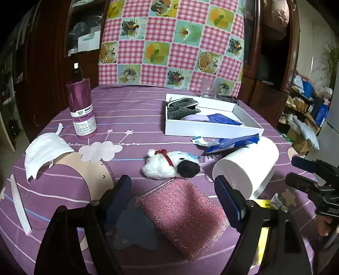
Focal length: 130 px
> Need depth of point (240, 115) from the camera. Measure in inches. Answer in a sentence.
The depth is 16.1 inches.
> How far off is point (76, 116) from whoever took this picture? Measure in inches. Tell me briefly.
8.3 inches from the camera.
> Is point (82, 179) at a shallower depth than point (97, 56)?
yes
